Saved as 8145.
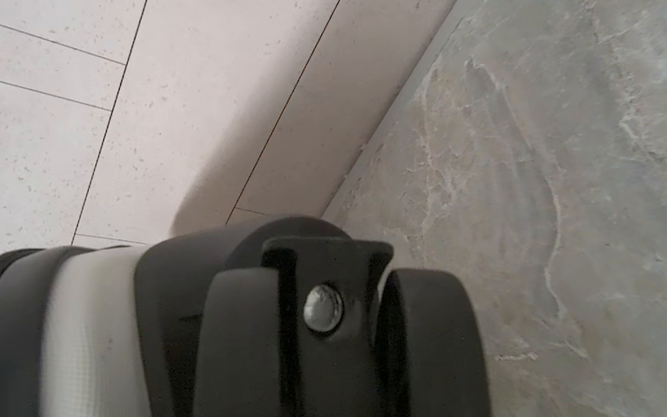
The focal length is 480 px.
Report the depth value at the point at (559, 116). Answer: 26.0 centimetres
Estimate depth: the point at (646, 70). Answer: 22.4 centimetres
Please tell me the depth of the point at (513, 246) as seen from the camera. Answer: 27.6 centimetres
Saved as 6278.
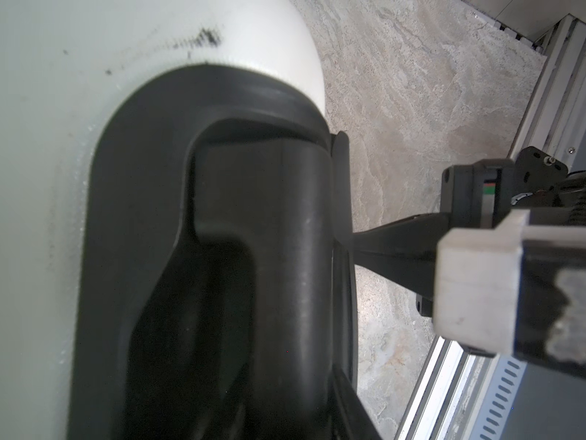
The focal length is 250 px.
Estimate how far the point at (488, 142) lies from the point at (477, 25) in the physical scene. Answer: 17.5 centimetres
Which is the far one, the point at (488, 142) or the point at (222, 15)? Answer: the point at (488, 142)
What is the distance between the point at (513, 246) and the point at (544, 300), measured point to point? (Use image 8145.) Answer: 3.4 centimetres
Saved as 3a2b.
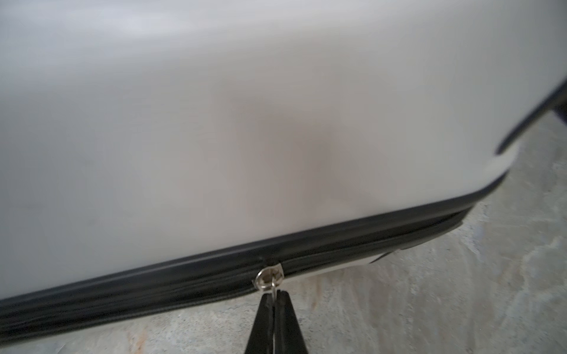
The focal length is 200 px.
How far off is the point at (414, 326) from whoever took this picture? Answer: 18.0 centimetres
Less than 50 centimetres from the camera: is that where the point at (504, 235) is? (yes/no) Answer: yes
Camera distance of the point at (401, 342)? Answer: 17.4 centimetres
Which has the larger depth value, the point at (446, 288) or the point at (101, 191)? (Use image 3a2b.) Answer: the point at (446, 288)
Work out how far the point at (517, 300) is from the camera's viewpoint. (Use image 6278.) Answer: 6.8 centimetres
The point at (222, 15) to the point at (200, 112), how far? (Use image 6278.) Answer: 2.9 centimetres
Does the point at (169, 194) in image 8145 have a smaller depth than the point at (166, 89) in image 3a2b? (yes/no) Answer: no
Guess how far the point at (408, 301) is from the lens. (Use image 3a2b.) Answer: 19.1 centimetres
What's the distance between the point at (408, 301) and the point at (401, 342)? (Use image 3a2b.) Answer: 3.4 centimetres
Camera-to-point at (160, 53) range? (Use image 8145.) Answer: 30.7 centimetres
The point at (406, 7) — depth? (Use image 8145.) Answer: 33.7 centimetres
